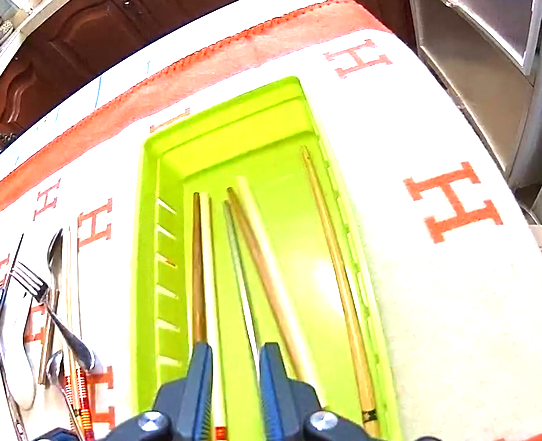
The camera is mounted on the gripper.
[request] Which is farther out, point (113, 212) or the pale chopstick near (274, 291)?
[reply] point (113, 212)
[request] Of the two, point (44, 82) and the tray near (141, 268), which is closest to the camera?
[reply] the tray near (141, 268)
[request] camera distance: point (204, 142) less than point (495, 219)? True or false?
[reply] false
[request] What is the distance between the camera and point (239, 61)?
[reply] 12.6 inches
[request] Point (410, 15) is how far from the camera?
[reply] 37.3 inches
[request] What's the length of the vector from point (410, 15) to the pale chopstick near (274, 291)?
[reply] 44.7 inches
